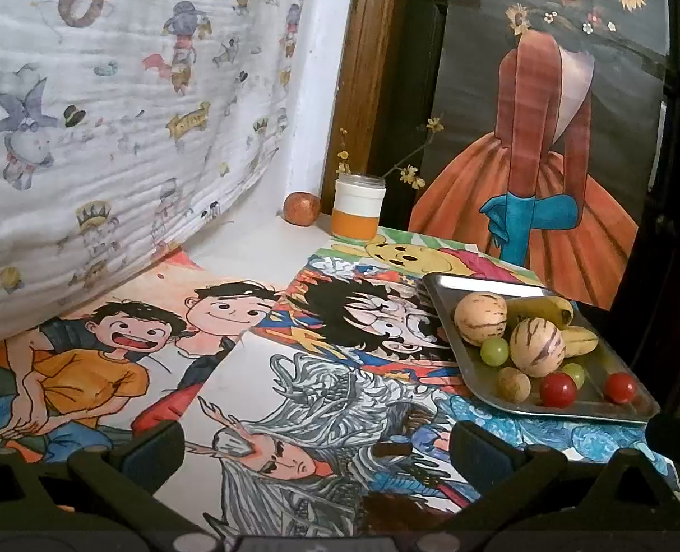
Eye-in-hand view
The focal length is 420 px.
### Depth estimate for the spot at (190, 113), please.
34.7 centimeters.

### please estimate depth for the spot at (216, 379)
24.7 centimeters.

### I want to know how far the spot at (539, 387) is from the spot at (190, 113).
38.3 centimeters.

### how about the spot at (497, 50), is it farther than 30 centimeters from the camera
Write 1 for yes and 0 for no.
1

